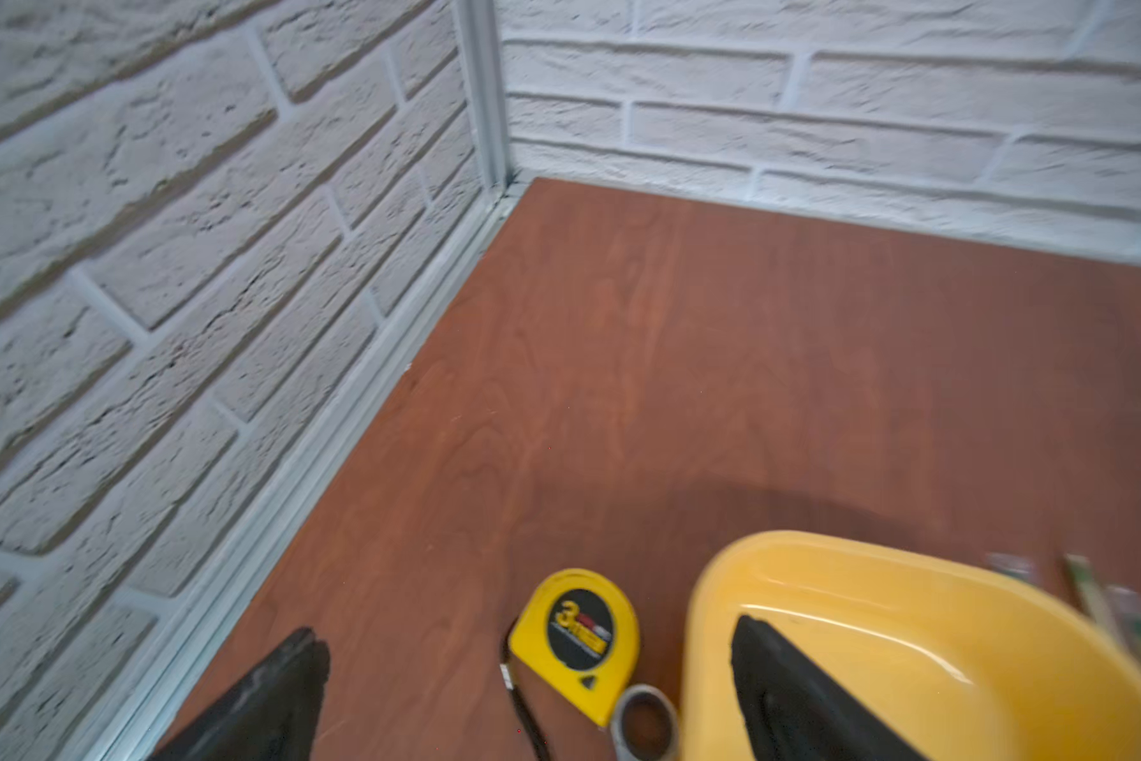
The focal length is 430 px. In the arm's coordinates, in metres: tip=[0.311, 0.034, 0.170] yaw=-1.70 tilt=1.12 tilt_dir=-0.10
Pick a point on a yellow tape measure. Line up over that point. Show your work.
Yellow tape measure: pixel (574, 636)
Going straight down, the gripper lands at: (555, 686)
Error right in the image ~ 0.011 m
Error up in the image ~ 0.020 m
Image right, in the arm's axes = (cos(yaw), sin(yaw)) = (cos(-1.70), sin(-1.70)) = (-0.129, -0.992)
Image up, in the arm's axes = (-sin(yaw), cos(yaw)) = (0.992, -0.129)
Move = error right * image right + error up * image up = 0.011 * (-0.129, -0.992) + 0.020 * (0.992, -0.129) = (0.018, -0.013) m
New position = tip + move = (0.311, 0.034) + (0.018, -0.013) = (0.329, 0.021) m
Length of the move = sqrt(0.018**2 + (-0.013)**2) = 0.022 m
Already lined up (within 0.02 m)? 0.022 >= 0.02, so no
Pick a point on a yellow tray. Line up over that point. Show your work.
Yellow tray: pixel (987, 673)
Going straight down, the gripper lands at: (555, 686)
Error right in the image ~ 0.207 m
Error up in the image ~ 0.004 m
Image right, in the arm's axes = (cos(yaw), sin(yaw)) = (cos(-1.70), sin(-1.70)) = (-0.129, -0.992)
Image up, in the arm's axes = (-sin(yaw), cos(yaw)) = (0.992, -0.129)
Move = error right * image right + error up * image up = 0.207 * (-0.129, -0.992) + 0.004 * (0.992, -0.129) = (-0.023, -0.206) m
New position = tip + move = (0.311, 0.034) + (-0.023, -0.206) = (0.288, -0.172) m
Length of the move = sqrt((-0.023)**2 + (-0.206)**2) = 0.207 m
Already lined up (within 0.02 m)? 0.207 >= 0.02, so no
